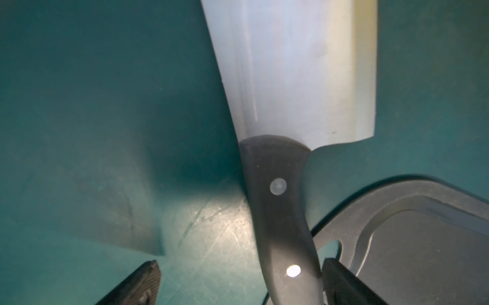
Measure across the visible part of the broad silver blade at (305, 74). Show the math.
Real size ~ 7.3 cm
Edge pixels: (220, 74), (375, 74)
Apparent size = 375 - 220 = 155 px
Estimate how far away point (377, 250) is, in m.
0.121
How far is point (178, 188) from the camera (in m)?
0.090
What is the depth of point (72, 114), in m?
0.074
